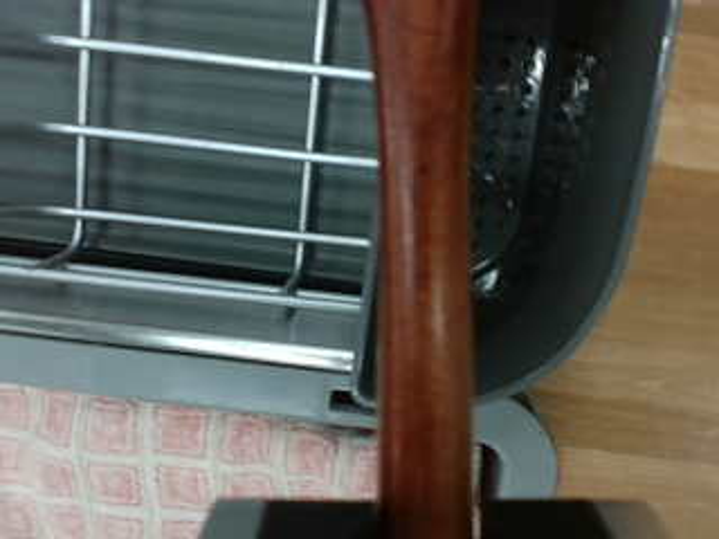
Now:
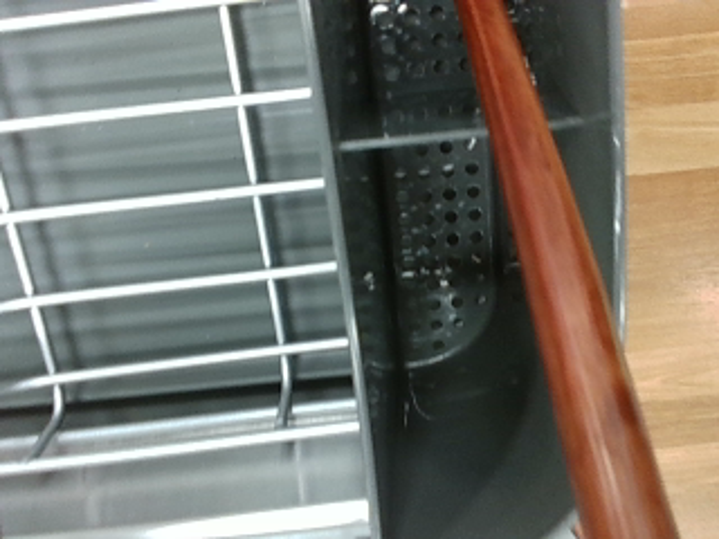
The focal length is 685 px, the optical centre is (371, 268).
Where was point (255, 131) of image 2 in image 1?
[329, 22]
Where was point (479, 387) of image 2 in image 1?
[486, 297]
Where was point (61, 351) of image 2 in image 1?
[92, 198]
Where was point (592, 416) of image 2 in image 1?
moved
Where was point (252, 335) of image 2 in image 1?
[275, 223]
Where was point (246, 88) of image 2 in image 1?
out of view
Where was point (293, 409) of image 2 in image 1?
[298, 291]
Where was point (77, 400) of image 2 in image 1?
[94, 247]
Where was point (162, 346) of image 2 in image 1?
[189, 216]
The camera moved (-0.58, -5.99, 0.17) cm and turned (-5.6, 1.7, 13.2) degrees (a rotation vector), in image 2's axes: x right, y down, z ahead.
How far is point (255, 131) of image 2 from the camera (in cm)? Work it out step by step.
Match in image 1: (329, 22)
Lens distortion: small
With the camera's turn undone = (329, 22) rotated by (5.6, -1.7, -13.2) degrees = (241, -38)
Shift in y = -38 - 131 = -169 px
Pixels from centre = -38 - 268 = -306 px
Depth = (focal length * move down - pixels from centre * move ahead) / shift = (685 * (-5.99) - (-306) * 0.17) / (-169) = (-4103.15 - (-52.02)) / (-169) = -4051.13 / (-169) = 24.0 cm
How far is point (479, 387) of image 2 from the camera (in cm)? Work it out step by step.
Match in image 1: (486, 297)
Lens distortion: small
With the camera's turn undone = (486, 297) rotated by (5.6, -1.7, -13.2) degrees = (462, 206)
Shift in y = 206 - 387 = -181 px
Pixels from centre = 206 - 268 = -62 px
Depth = (focal length * move down - pixels from centre * move ahead) / shift = (685 * (-5.99) - (-62) * 0.17) / (-181) = (-4103.15 - (-10.54)) / (-181) = -4092.61 / (-181) = 22.6 cm
